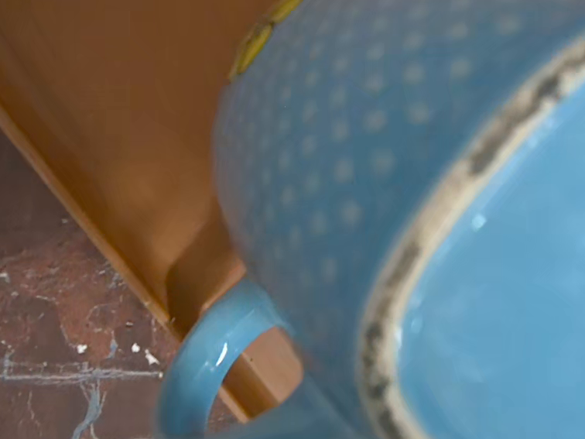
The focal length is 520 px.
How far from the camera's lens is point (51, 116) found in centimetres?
13.6

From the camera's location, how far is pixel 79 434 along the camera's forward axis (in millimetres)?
167

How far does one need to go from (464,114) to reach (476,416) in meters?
0.03

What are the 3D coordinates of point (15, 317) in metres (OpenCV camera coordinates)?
(-0.080, 0.026, 0.154)

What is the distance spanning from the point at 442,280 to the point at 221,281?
4.50 inches

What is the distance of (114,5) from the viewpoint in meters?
0.13

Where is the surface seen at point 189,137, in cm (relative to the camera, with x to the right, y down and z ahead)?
(-2.8, -2.1, 14.3)

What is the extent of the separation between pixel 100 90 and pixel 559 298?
0.399 ft

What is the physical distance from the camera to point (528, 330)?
51 millimetres

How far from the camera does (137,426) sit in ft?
0.56

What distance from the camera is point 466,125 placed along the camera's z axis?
0.152 feet

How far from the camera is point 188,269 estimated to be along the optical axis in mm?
154

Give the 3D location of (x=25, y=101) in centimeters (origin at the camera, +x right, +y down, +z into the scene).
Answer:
(-6.8, -2.8, 13.3)

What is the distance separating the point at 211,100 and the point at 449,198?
0.11m

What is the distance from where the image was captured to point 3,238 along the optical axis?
0.15 meters

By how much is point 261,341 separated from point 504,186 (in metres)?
0.13

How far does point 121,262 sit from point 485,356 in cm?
10.9

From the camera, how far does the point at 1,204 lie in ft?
0.47
